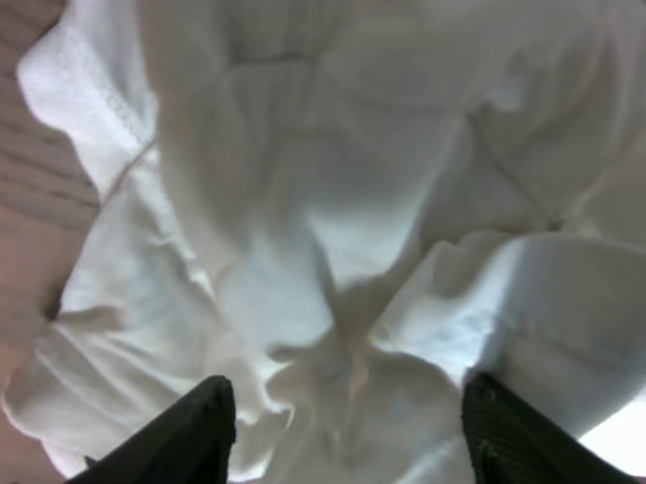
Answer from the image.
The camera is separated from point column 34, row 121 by 0.100m.
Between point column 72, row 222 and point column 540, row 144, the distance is 0.117m.
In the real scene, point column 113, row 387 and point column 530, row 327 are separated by 0.100m, point to point.
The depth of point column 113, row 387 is 0.112m.
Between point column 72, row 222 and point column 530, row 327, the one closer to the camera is point column 530, row 327.
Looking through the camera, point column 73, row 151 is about 0.105m away.
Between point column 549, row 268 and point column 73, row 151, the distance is 0.109m.
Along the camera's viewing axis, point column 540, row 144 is 0.095m out.
